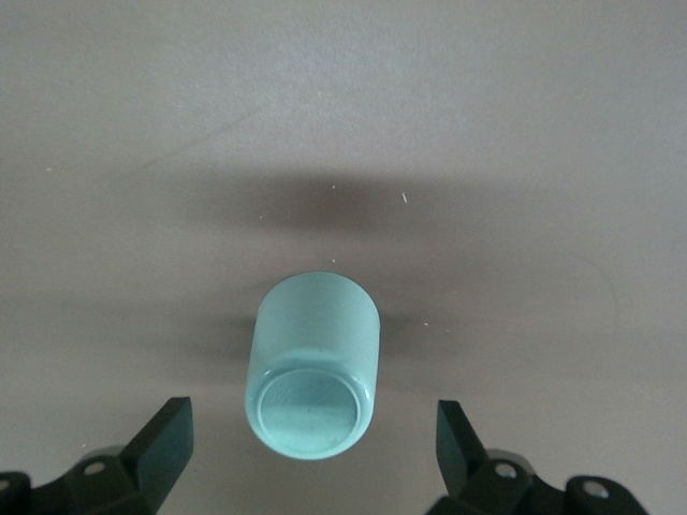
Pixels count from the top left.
In the eye-in-hand camera, how far vertically is the glossy light blue cup from the gripper's approach line? (in centimetres)
Answer:
0.5 centimetres up
The glossy light blue cup — how far ahead of the fingertips along the approach axis? (in centimetres)
Answer:
1.2 centimetres
Please report the left/right offset of the glossy light blue cup from the gripper. (in centimetres)
Answer:
0.4 centimetres left
